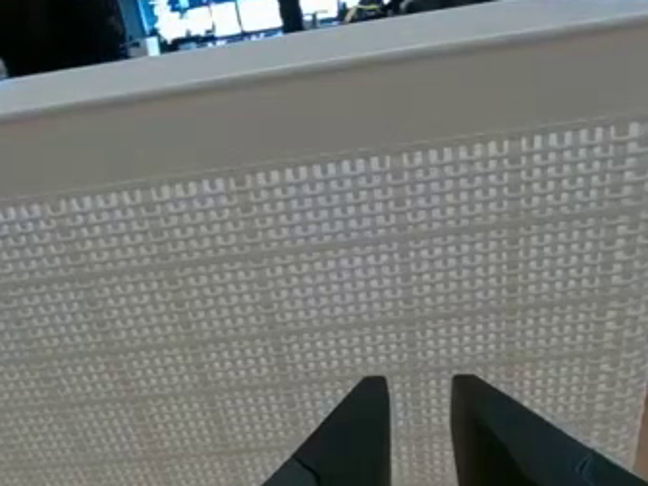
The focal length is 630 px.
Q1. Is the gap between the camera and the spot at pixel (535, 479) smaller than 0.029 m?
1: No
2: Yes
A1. 1

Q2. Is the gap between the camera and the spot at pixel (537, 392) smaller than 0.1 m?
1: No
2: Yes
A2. 1

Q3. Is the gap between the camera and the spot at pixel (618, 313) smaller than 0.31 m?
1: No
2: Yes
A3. 2

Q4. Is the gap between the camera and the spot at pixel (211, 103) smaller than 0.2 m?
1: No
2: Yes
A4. 2

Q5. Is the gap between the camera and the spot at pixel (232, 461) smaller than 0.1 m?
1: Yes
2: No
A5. 2

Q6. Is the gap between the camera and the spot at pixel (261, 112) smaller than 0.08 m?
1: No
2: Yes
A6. 1

